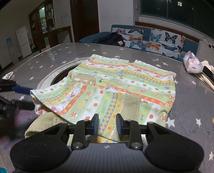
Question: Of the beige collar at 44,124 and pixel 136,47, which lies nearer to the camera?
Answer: the beige collar at 44,124

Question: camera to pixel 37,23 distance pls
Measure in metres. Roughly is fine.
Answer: 2.59 m

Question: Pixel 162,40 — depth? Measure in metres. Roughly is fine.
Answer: 1.26 m

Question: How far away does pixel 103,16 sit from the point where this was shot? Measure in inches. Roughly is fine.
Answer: 65 in

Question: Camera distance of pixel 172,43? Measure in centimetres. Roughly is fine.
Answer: 119 cm

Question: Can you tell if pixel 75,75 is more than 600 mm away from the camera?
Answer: nope

